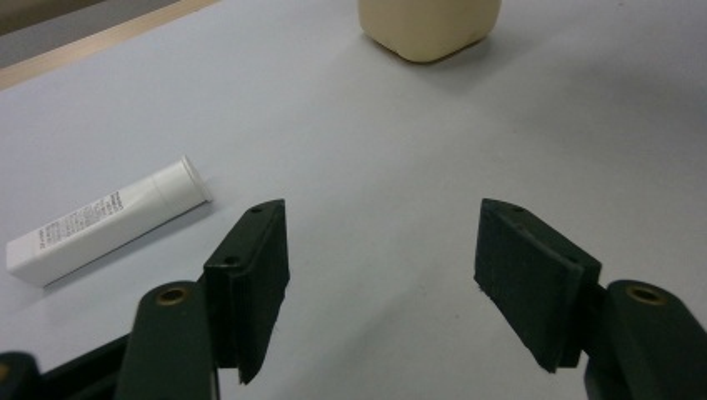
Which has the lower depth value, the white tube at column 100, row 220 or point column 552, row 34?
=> white tube at column 100, row 220
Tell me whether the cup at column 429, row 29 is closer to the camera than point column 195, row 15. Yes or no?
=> yes
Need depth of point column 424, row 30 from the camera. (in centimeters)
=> 23.0
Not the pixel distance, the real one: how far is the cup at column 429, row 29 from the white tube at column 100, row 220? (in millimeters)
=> 213
